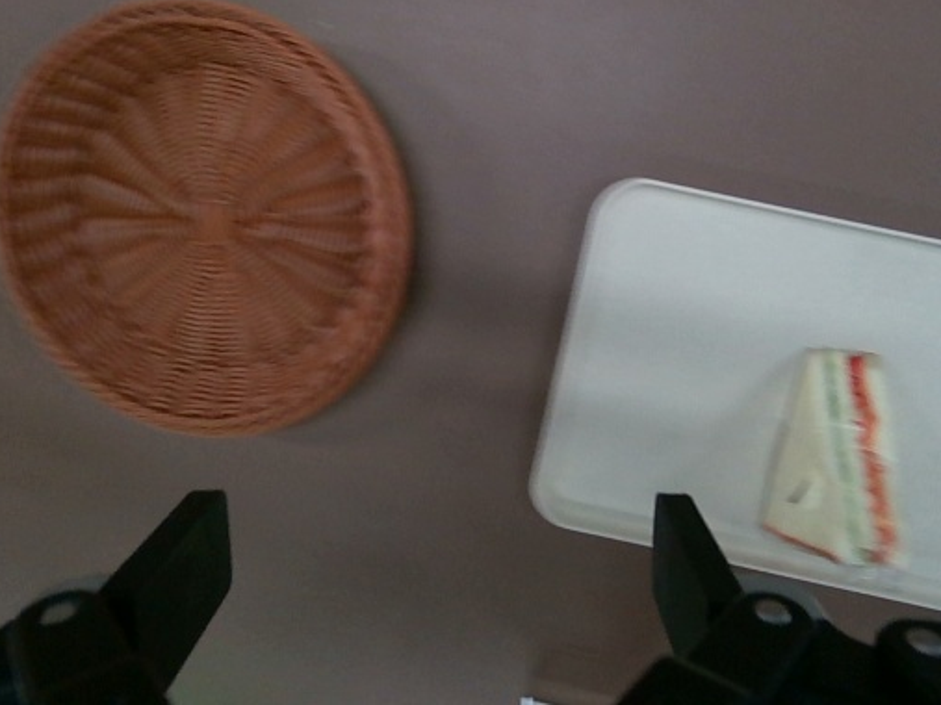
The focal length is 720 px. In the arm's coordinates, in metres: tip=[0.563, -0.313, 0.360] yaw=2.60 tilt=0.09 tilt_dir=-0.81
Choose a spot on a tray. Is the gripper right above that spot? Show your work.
Tray: at (702, 353)
Going straight down, the gripper lands at: (523, 271)
Error right in the image ≈ 0.128 m
Error up in the image ≈ -0.060 m
Image right, in the arm's axes = (cos(yaw), sin(yaw)) = (cos(2.60), sin(2.60)) = (-0.857, 0.516)
Image up, in the arm's axes = (-sin(yaw), cos(yaw)) = (-0.516, -0.857)
Move = error right × image right + error up × image up = 0.128 × (-0.857, 0.516) + (-0.060) × (-0.516, -0.857) = (-0.079, 0.117) m
Goal = tip + move = (0.563, -0.313) + (-0.079, 0.117) = (0.484, -0.196) m
Length of the move = √((-0.079)² + 0.117²) = 0.141 m
Lined up (within 0.02 m)? 0.141 ≥ 0.02, so no
